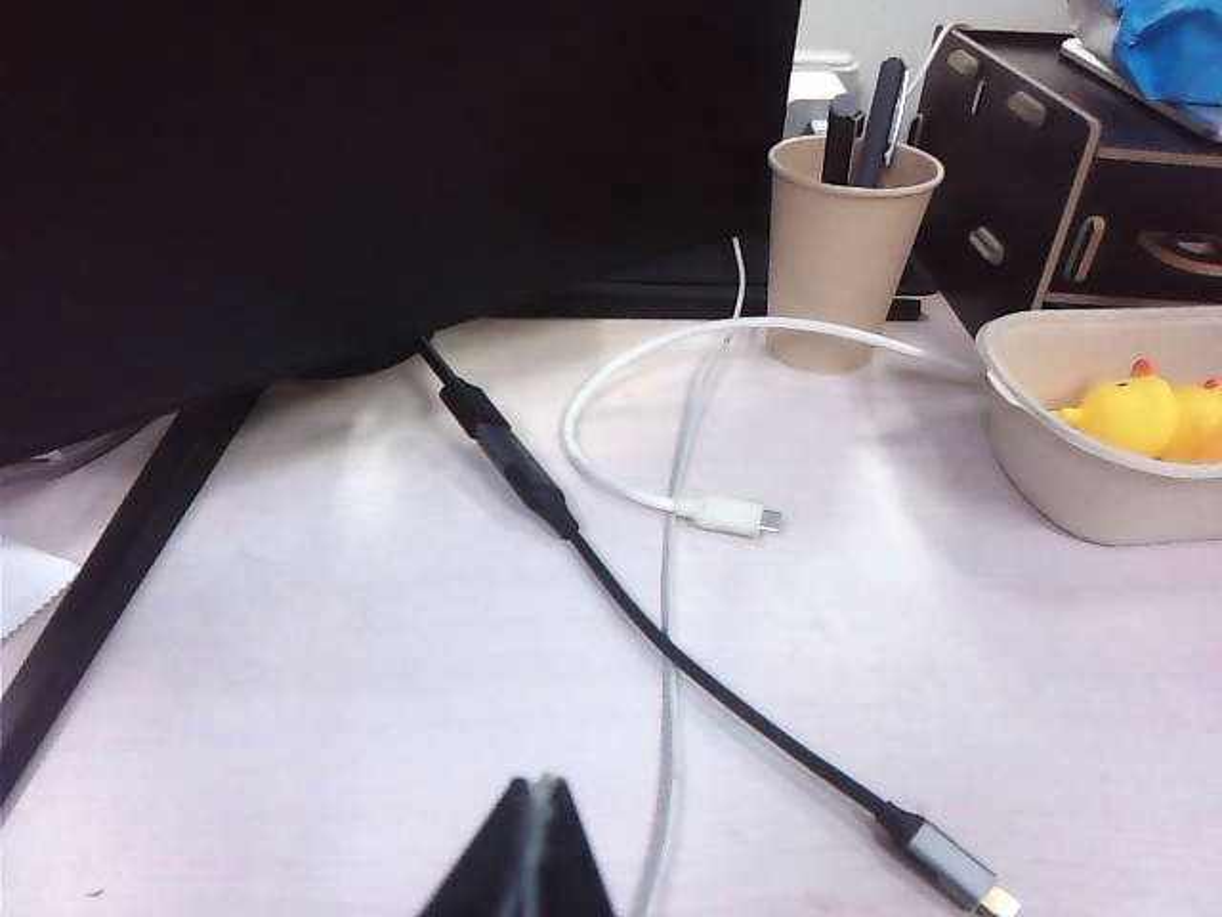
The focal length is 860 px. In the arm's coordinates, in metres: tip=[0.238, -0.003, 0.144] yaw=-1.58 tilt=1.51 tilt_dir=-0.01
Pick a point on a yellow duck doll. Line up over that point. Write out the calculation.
Yellow duck doll: pixel (1152, 419)
Going straight down, the gripper lands: below the image
Gap right in the image ≈ 0.211 m
Gap up in the image ≈ 0.232 m
Image right, in the arm's axes = (cos(yaw), sin(yaw)) = (cos(-1.58), sin(-1.58)) = (-0.009, -1.000)
Image up, in the arm's axes = (-sin(yaw), cos(yaw)) = (1.000, -0.009)
Move = gap right × image right + gap up × image up = 0.211 × (-0.009, -1.000) + 0.232 × (1.000, -0.009) = (0.230, -0.213) m
New position = tip + move = (0.238, -0.003) + (0.230, -0.213) = (0.468, -0.216) m
Distance to move = √(0.230² + (-0.213)²) = 0.313 m
Lined up before moving (within 0.02 m)? 0.313 ≥ 0.02, so no
